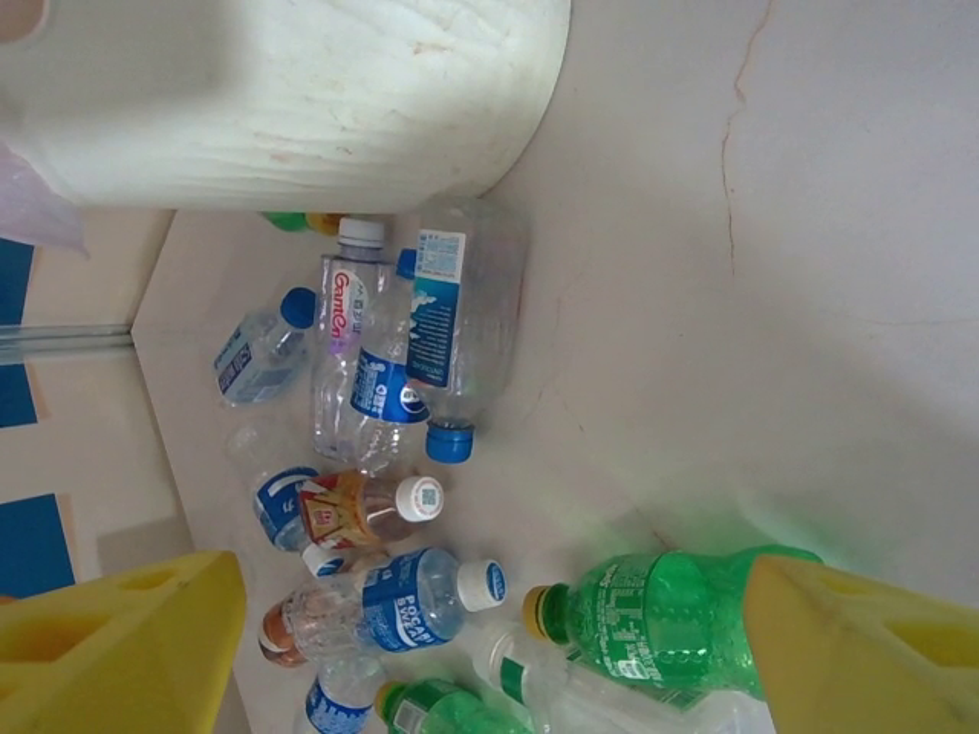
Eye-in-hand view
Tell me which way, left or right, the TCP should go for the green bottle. right
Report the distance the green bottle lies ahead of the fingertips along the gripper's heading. around 0.116 m
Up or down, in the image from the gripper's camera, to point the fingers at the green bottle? down
